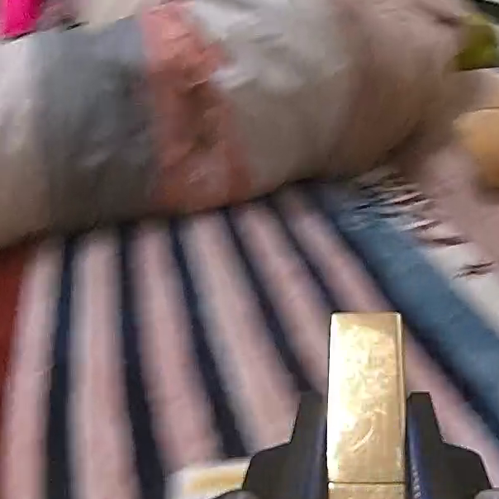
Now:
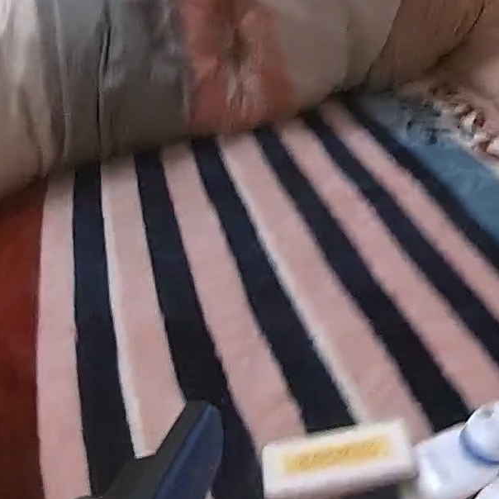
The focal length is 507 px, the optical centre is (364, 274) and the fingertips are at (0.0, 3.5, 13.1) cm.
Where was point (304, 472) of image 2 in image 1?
[208, 489]
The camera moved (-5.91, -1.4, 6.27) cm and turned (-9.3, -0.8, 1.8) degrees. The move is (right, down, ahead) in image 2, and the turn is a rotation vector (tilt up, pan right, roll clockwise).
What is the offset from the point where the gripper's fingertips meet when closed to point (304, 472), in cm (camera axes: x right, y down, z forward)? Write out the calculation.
Match in image 1: (208, 489)
Lens distortion: too large to triangulate
Estimated depth ≈ 25.9 cm
Right of the camera ≈ -3.2 cm
Down from the camera ≈ 10.7 cm
Offset = (right, down, depth) − fingertips = (-3.2, 10.7, 25.9) − (0.0, 3.5, 13.1) = (-3.2, 7.2, 12.8) cm
Would the fingertips close on that exact spot? no
